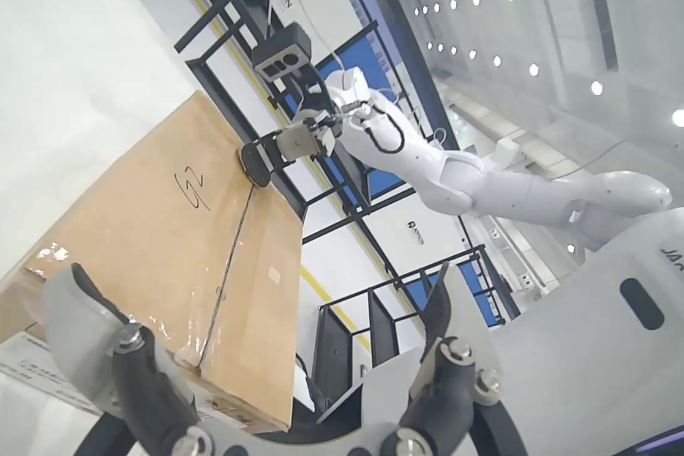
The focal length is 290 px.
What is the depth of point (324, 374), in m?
1.68
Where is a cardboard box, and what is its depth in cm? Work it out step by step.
Pixel: (195, 252)
Endpoints: (68, 210), (289, 425)
Apparent span = √((289 - 68)² + (425 - 210)²) = 308 px
True span ≈ 23.3 cm
Distance from the camera = focal length × true span / apparent span = 290 × 23.3 / 308 = 21.9 cm
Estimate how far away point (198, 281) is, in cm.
23.5
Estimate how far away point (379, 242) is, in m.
3.74
